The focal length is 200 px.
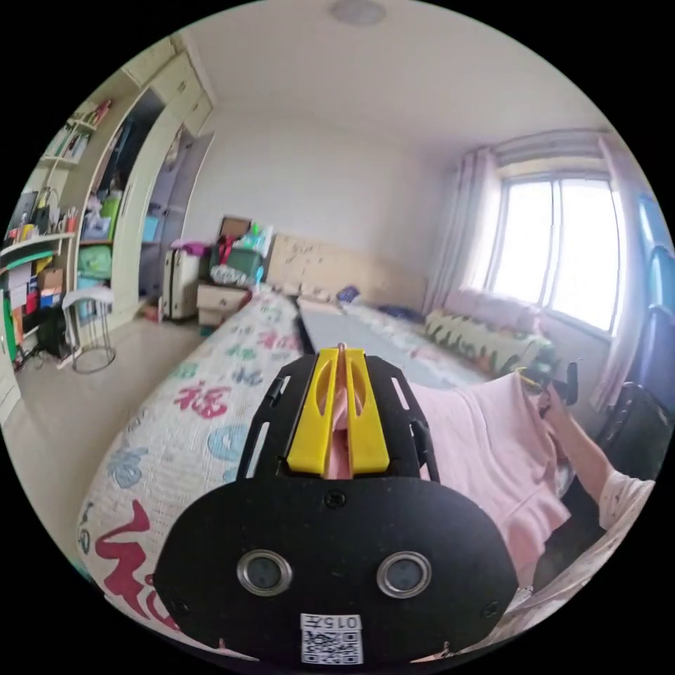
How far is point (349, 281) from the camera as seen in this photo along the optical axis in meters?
2.285

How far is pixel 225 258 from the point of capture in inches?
63.36

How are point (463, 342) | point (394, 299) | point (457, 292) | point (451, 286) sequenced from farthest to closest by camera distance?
point (394, 299), point (451, 286), point (457, 292), point (463, 342)

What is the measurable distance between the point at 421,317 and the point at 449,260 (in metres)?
0.775

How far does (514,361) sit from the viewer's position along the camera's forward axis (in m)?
0.816

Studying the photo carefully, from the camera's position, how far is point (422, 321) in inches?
85.61

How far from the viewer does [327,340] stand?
2.812ft

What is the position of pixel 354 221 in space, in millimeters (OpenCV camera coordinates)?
(162, -1489, 2126)

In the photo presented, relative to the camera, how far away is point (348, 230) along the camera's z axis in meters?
2.144

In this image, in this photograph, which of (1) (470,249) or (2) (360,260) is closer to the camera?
(1) (470,249)

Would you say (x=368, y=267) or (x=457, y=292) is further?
(x=368, y=267)

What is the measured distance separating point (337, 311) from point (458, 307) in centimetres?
102.2

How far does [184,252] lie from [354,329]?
1.811m

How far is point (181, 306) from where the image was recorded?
5.340 feet

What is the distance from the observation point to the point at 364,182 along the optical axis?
6.502 feet

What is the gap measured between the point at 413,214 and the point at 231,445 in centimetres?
293.1

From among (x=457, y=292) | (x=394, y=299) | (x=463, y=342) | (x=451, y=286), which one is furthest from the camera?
(x=394, y=299)

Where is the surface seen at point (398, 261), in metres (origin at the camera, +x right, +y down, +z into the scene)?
(0.740, -1.079, 2.366)

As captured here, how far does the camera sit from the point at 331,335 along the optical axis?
3.107ft

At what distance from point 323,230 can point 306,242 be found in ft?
0.877

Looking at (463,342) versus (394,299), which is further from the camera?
(394,299)

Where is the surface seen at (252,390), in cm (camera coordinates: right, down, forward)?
(-21.2, 11.1, 43.6)

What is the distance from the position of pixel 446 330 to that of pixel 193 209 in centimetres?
302.7
